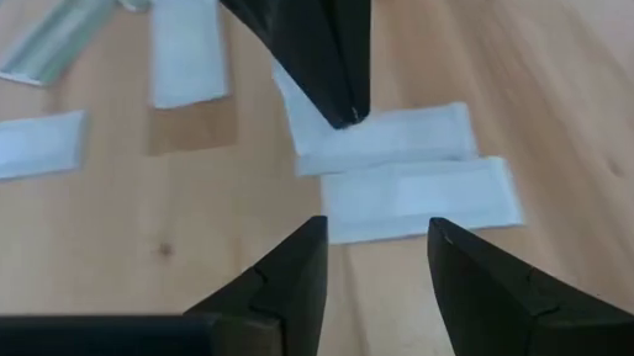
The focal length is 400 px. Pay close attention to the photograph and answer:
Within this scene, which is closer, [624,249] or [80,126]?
[624,249]

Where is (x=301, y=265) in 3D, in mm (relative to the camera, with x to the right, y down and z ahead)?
(-3, 16, 77)

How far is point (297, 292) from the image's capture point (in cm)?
6.9

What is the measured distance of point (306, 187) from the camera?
0.19 m

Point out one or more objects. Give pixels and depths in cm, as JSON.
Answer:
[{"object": "white flat packet", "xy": [391, 136], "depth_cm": 20.1}]

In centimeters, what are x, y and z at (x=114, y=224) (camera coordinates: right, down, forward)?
(-9.0, 2.1, 18.5)

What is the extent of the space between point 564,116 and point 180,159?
0.650 feet

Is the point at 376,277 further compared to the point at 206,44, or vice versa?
the point at 206,44

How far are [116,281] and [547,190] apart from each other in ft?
0.64

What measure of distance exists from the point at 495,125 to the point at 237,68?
144 millimetres

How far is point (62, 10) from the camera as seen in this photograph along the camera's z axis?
0.842 feet

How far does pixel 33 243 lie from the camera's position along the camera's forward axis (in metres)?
0.18

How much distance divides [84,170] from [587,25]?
29.7cm

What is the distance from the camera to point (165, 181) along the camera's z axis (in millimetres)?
194

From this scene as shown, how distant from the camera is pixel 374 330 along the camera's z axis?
157 millimetres

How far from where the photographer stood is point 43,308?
0.17 meters

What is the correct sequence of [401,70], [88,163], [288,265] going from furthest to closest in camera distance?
[401,70], [88,163], [288,265]

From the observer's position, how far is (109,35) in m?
0.24
